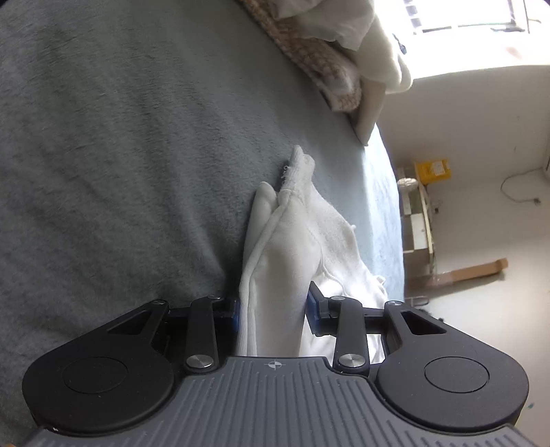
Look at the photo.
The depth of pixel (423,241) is 152 cm.
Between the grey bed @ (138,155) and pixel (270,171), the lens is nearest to the grey bed @ (138,155).
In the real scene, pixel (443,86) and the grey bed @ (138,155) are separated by 187 cm, point to point.
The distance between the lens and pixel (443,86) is 125 cm.
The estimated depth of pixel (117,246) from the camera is 8 cm.
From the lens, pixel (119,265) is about 8 cm away.
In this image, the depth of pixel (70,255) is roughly 7 cm.
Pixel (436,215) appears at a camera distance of 192 cm.
